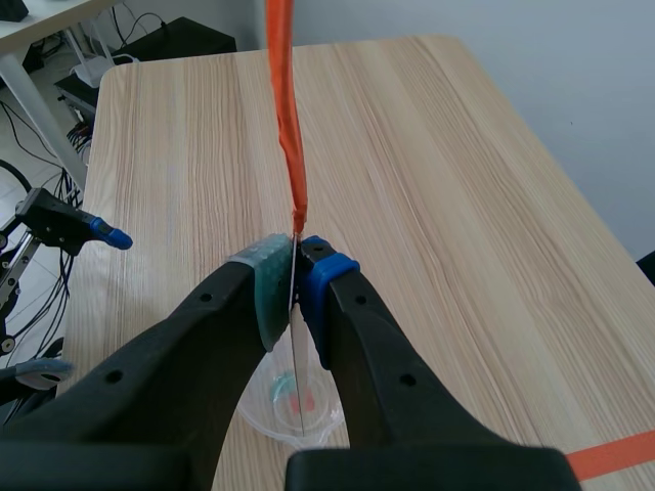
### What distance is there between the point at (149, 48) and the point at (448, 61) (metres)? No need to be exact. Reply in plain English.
That's roughly 0.94 meters.

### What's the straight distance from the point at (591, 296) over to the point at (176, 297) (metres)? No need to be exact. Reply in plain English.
The distance is about 0.43 meters.

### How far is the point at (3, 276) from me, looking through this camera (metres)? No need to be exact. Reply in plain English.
Around 0.31 meters.

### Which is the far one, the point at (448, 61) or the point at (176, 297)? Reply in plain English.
Probably the point at (448, 61).

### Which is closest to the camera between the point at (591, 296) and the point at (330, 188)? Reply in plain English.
The point at (591, 296) is in front.

